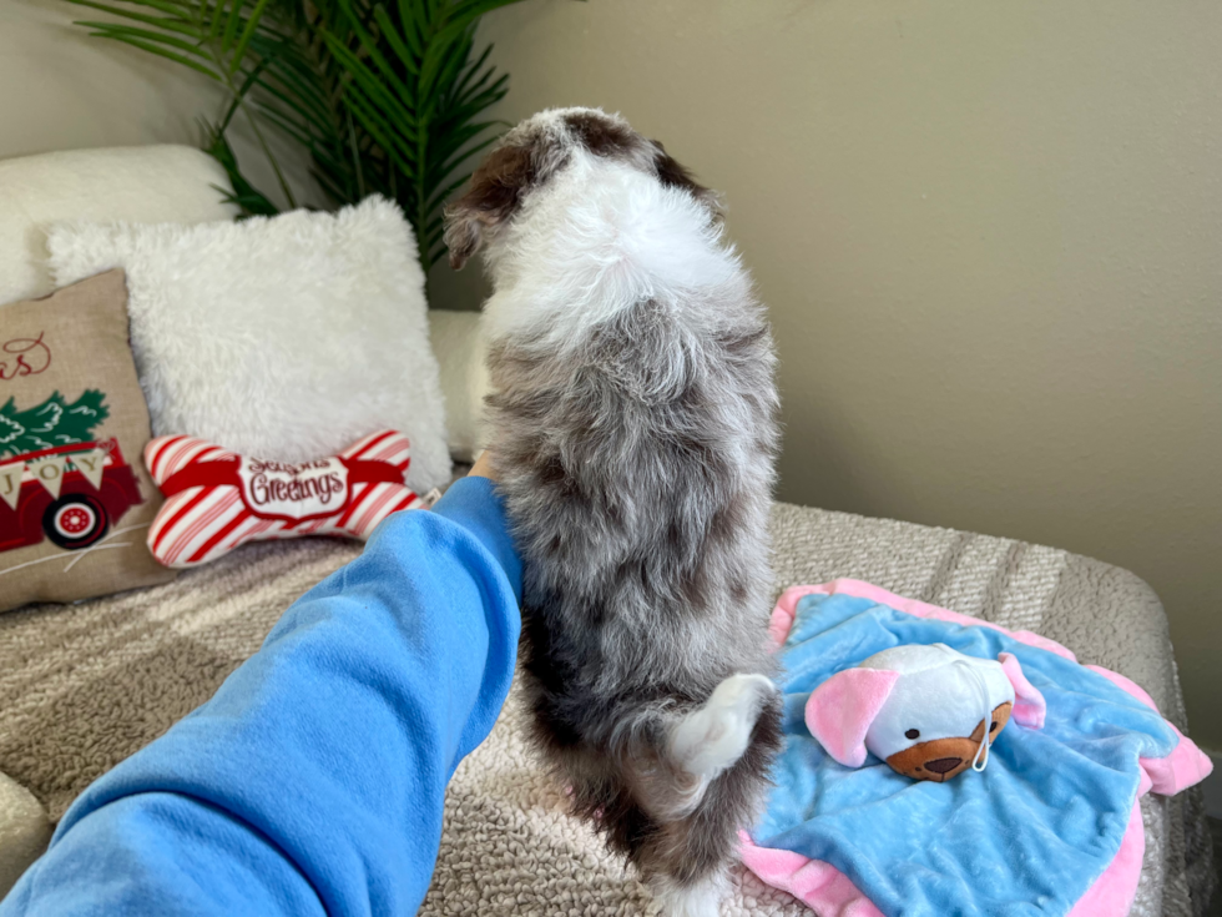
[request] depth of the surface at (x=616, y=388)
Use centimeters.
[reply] 58.6
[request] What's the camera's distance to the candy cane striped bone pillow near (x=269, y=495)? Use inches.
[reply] 40.2
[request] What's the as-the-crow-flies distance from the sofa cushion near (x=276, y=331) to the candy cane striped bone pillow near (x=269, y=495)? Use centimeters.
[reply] 17.9
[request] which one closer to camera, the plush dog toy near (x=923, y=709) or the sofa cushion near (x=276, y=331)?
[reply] plush dog toy
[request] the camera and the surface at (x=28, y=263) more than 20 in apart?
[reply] yes
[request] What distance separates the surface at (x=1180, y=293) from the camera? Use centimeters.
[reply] 103.3
